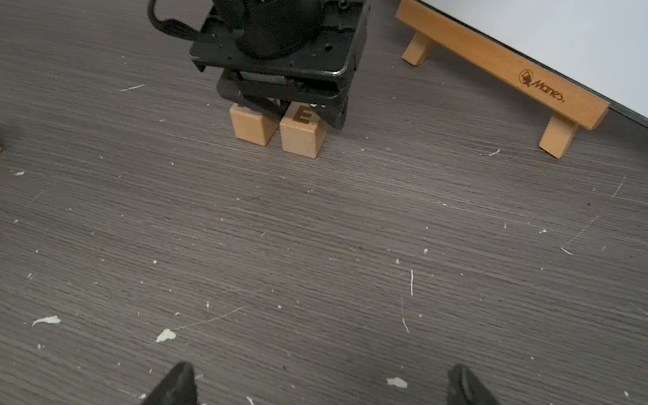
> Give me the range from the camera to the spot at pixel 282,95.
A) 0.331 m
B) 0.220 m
B
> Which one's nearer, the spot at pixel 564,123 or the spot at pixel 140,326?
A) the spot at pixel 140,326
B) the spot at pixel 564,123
A
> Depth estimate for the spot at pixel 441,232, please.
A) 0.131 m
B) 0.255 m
B
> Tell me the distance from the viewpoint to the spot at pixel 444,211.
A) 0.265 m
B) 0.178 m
A
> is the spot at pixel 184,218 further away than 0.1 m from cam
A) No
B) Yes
B
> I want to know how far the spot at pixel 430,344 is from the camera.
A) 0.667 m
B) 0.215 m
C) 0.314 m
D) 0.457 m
B
